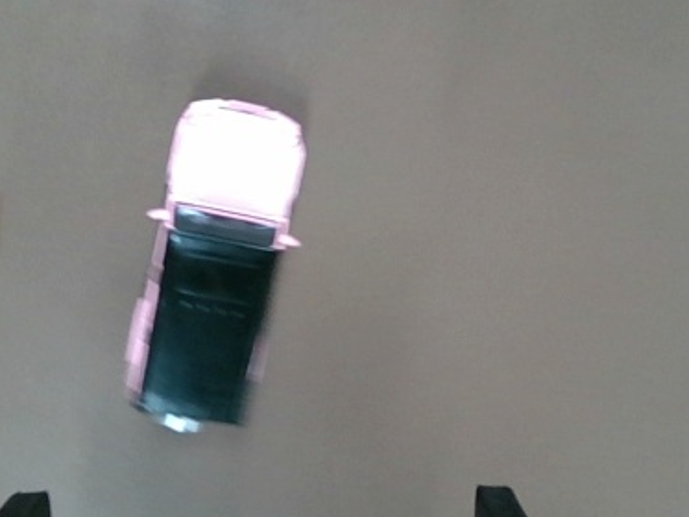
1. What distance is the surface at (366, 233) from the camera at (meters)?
0.321 m
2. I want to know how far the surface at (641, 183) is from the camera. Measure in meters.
0.344 m
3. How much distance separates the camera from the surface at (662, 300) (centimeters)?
35.8 cm
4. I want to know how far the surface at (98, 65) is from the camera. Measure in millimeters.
285 mm
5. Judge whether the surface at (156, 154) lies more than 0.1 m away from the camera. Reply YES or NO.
YES
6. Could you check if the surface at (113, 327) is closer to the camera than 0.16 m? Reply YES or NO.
NO
